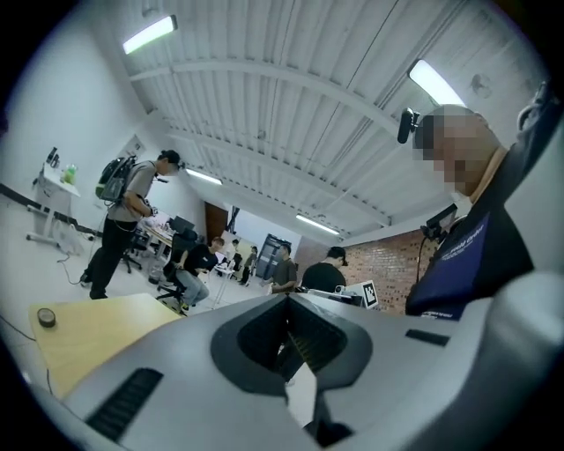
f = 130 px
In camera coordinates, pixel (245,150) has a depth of 229 cm.
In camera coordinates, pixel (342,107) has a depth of 114 cm.
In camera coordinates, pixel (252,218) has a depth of 543 cm.
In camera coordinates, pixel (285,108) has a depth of 139 cm.
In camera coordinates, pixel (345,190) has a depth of 241 cm.
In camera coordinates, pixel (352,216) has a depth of 307 cm.
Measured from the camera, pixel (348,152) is 166 cm away.
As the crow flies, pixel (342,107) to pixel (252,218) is 485 cm.
